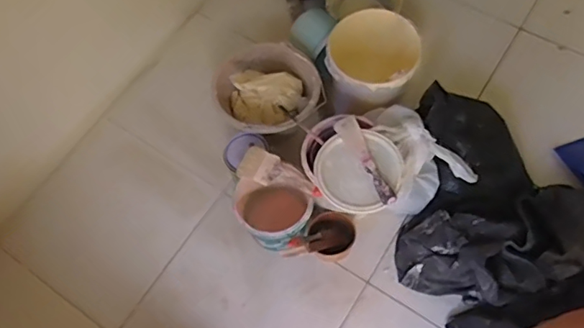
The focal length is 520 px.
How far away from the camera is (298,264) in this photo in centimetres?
118.6

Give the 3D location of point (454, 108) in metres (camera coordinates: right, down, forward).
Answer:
(0.348, -0.119, 1.105)

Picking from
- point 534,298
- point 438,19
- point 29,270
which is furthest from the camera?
point 438,19

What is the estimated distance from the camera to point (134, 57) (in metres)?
1.383

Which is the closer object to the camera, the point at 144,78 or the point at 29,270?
the point at 29,270

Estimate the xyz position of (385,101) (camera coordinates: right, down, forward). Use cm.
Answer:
(21.2, -14.2, 116.8)

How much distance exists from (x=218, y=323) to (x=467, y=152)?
2.106ft

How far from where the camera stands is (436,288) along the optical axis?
1138 mm

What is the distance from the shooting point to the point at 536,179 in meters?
1.218

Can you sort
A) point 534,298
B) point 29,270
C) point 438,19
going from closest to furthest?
point 534,298 → point 29,270 → point 438,19

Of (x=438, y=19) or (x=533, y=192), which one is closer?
(x=533, y=192)

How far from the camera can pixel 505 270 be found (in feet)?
3.419

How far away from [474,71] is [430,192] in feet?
1.243

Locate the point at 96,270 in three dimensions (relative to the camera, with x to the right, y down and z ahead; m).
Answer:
(-0.436, 0.236, 1.150)

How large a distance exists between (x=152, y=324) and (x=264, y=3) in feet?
2.945

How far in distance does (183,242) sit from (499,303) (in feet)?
2.230

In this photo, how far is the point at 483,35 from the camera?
133.3 cm

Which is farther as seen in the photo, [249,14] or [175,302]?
[249,14]

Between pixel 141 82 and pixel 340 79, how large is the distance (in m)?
0.570

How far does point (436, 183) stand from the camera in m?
1.110

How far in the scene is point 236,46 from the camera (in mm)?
1454

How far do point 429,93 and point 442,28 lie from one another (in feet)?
1.079

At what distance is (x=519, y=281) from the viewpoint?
3.444 feet
